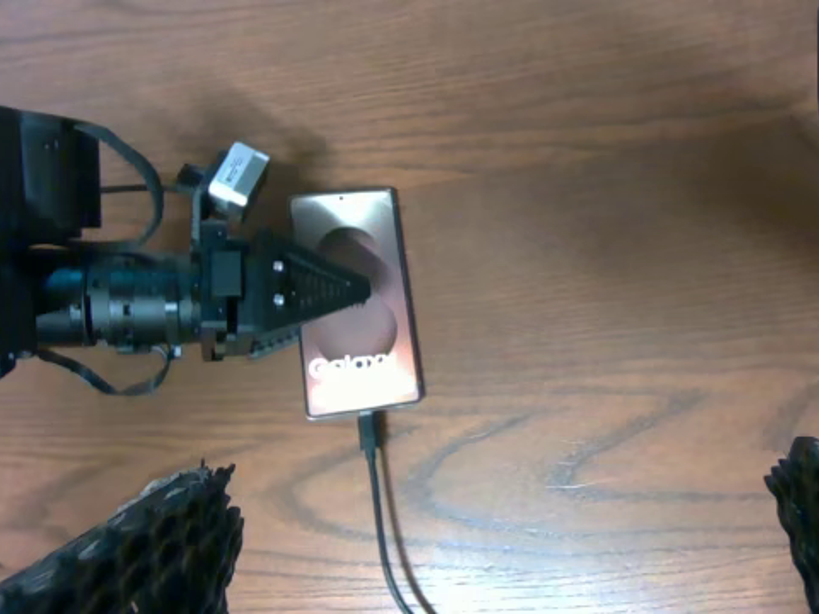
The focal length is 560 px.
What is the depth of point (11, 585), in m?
0.061
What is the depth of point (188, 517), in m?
0.086
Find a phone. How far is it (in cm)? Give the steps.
Pixel: (359, 343)
Endpoints: (347, 191), (365, 410)
Span in pixels = √((365 − 347)² + (410 − 191)²) = 220 px
Real span ≈ 16.8 cm
Distance from the camera = focal length × real span ÷ span in pixels = 560 × 16.8 ÷ 220 = 42.8 cm
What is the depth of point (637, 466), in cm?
35.2
